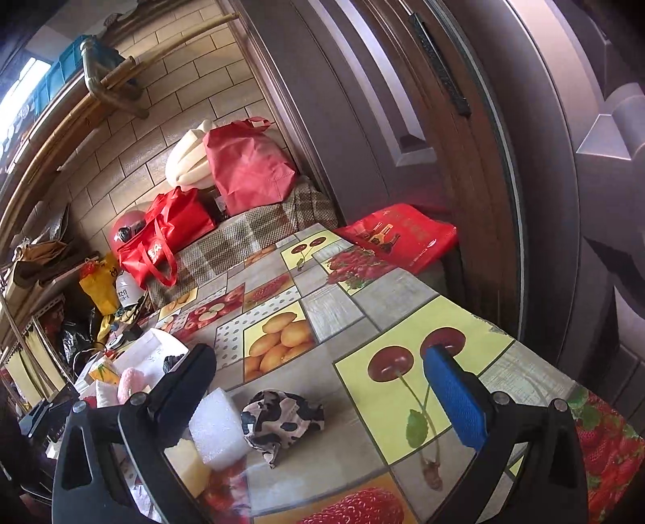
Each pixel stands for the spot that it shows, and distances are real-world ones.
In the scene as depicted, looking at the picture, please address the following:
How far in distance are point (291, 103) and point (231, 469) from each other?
882 millimetres

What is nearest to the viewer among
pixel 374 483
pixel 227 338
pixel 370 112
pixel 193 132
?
pixel 374 483

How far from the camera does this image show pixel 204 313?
49.2 cm

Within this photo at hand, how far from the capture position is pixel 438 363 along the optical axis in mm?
93

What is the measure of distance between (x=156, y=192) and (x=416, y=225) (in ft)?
3.686

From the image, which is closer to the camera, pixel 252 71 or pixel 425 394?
pixel 425 394

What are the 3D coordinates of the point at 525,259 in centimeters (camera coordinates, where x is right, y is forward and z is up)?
(25.9, 23.2, 1.7)

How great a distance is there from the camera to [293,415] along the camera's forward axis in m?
0.153

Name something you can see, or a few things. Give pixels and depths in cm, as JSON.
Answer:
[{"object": "scrunchie", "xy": [282, 419], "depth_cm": 14.9}, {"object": "red bag", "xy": [399, 238], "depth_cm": 63.1}]

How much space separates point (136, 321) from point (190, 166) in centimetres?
63.3

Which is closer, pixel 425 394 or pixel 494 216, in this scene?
pixel 425 394

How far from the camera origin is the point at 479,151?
214 millimetres

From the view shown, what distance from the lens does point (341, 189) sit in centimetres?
76.6

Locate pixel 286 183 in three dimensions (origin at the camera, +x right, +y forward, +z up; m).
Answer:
(-0.097, 0.697, 0.264)

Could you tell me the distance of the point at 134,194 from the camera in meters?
0.928

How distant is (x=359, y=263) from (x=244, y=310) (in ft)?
0.688

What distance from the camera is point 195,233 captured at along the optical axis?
774 mm

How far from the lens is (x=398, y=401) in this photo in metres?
0.157
